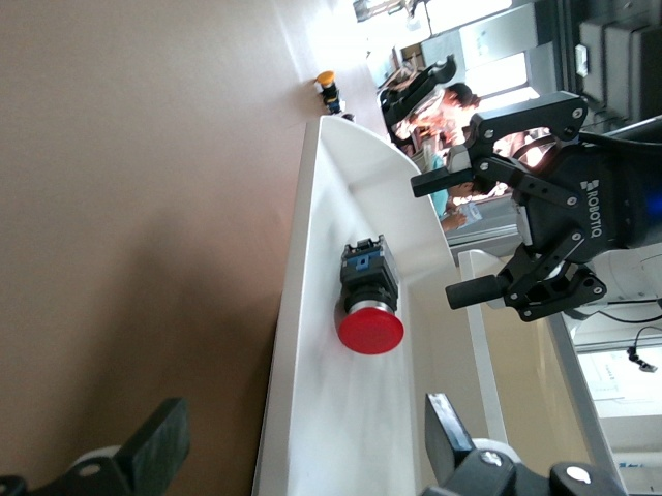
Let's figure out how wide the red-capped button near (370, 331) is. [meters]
0.038 m
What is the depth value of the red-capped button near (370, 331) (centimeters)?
23.3 cm
